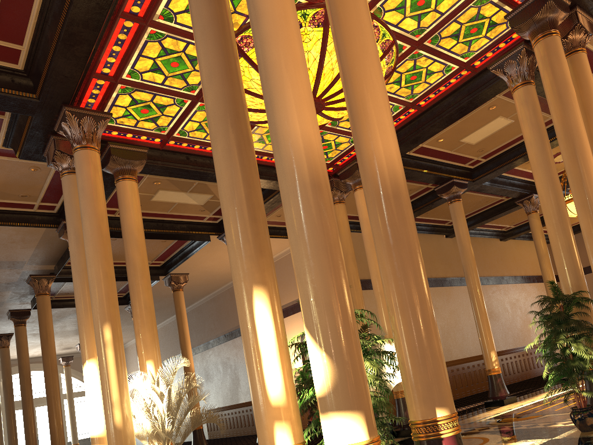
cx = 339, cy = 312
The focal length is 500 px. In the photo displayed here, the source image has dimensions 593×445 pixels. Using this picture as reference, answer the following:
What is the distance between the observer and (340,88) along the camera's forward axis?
25.1 feet

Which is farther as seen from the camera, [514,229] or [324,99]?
[514,229]

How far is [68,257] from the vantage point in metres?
13.3

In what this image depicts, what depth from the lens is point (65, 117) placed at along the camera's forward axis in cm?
722

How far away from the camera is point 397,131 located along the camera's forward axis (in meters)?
10.4

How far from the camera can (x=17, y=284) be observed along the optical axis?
15775 mm

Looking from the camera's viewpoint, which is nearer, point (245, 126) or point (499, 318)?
point (245, 126)

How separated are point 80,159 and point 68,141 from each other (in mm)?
897

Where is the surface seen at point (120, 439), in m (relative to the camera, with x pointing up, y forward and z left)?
(-1.70, 6.71, 2.86)

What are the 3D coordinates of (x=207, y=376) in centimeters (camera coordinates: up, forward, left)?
(-296, 2307, 585)

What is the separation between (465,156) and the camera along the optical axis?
40.9 feet

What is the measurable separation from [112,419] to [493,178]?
11706mm

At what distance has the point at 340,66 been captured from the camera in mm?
4165

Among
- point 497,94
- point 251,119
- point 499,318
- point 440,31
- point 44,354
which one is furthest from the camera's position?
point 499,318

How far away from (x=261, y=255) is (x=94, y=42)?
14.0 feet

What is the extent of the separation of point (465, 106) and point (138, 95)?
18.8ft

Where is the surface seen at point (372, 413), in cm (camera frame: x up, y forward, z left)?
(-65, 322, -24)

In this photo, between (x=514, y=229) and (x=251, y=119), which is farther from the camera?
(x=514, y=229)

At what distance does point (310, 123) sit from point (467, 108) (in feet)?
23.3

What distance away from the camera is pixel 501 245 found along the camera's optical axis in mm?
21491

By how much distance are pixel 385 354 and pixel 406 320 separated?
97 cm

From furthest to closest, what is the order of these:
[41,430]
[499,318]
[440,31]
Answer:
[41,430] > [499,318] > [440,31]

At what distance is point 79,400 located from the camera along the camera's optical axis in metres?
30.8
